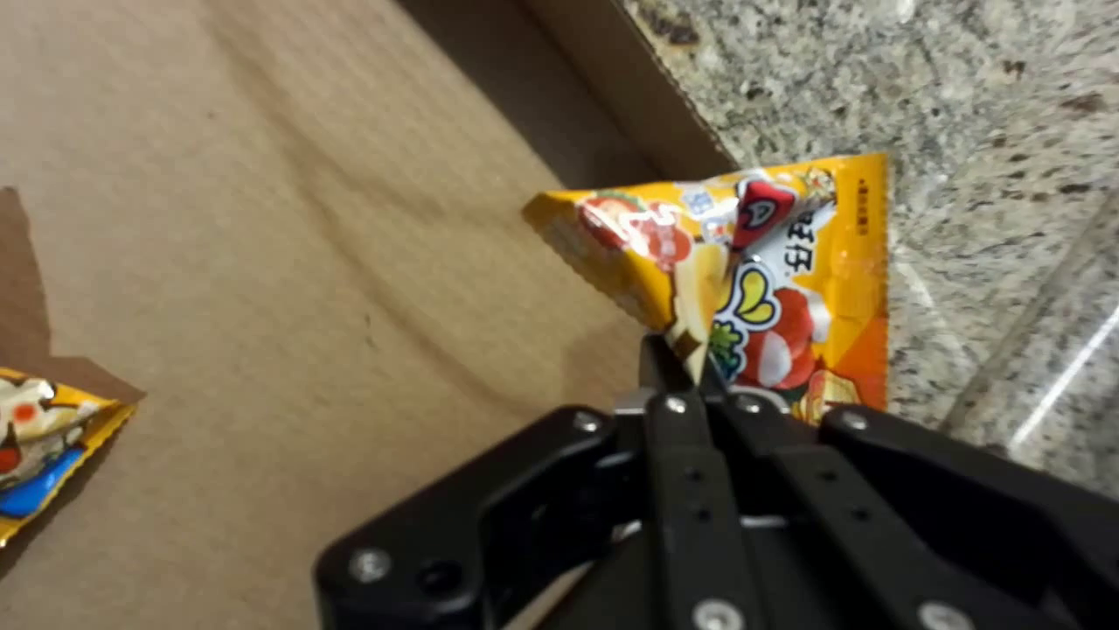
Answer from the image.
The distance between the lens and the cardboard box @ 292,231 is 20.9cm.
